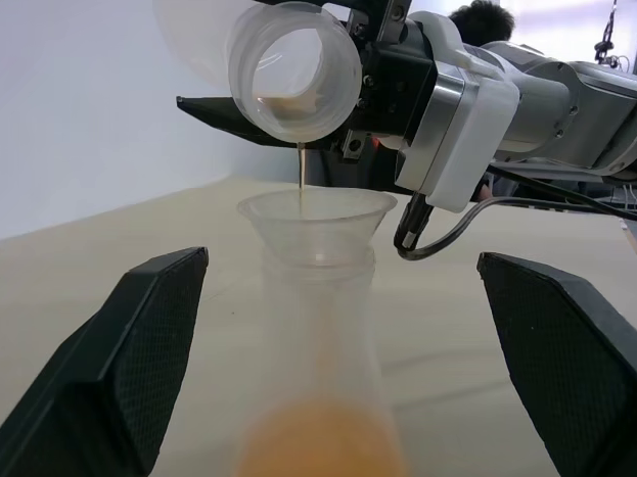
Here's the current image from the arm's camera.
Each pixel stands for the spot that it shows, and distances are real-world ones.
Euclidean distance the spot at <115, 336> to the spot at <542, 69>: 8.5 inches.
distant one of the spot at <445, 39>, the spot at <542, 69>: The spot at <542, 69>.
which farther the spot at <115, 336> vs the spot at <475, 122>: The spot at <475, 122>.
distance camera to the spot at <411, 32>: 6.0 inches.
